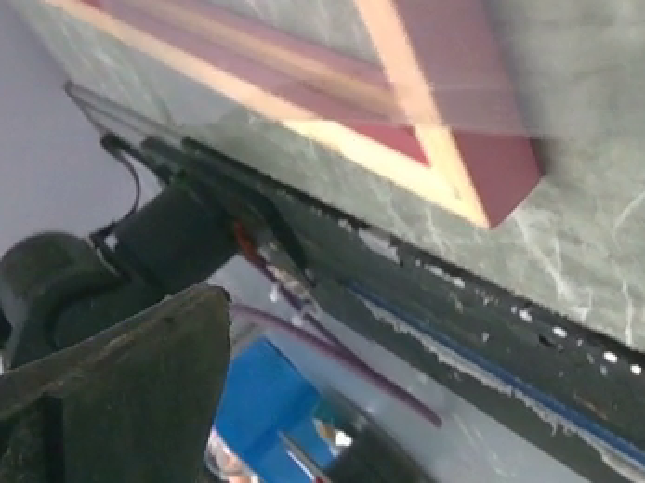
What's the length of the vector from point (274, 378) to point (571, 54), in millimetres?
~859 mm
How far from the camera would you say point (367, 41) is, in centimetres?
Somewhere near 22.4 cm.
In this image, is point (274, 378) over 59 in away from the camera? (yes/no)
No.
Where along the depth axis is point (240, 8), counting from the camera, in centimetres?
Around 28.3 cm.
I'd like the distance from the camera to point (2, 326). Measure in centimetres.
I'd say 50.8 cm.
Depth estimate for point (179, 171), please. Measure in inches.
21.7 in, roughly.
